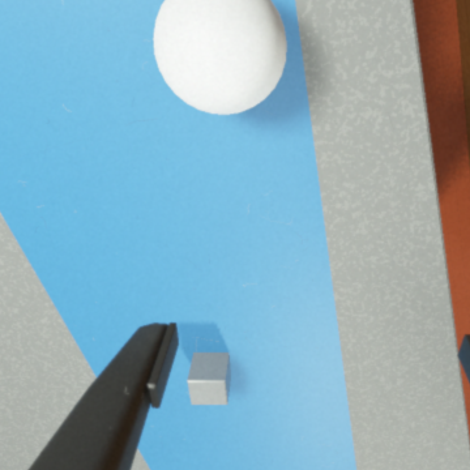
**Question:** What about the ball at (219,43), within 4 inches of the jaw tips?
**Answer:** no

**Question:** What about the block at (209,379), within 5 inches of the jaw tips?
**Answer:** no

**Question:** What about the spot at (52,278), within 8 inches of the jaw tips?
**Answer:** no

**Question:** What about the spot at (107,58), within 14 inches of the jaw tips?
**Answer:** yes

